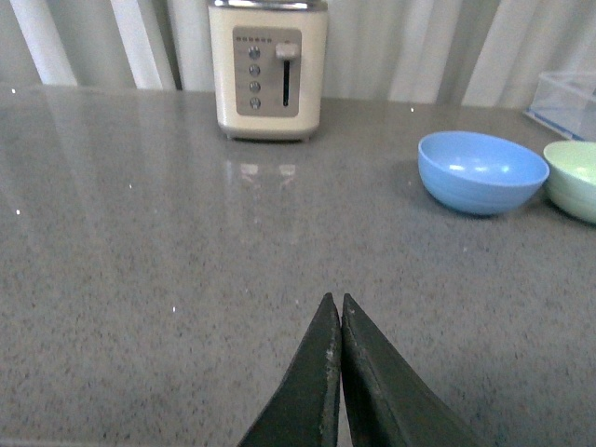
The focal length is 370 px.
proximity winner the spot at (114, 412) vs the green bowl at (575, 180): the spot at (114, 412)
the blue bowl at (483, 171) depth value: 47 cm
the spot at (548, 106) vs the spot at (46, 399) nearer camera: the spot at (46, 399)
the spot at (198, 368) z-depth: 24 cm
camera depth of the spot at (47, 19): 69 cm
the spot at (489, 123) distance from lens: 68 cm
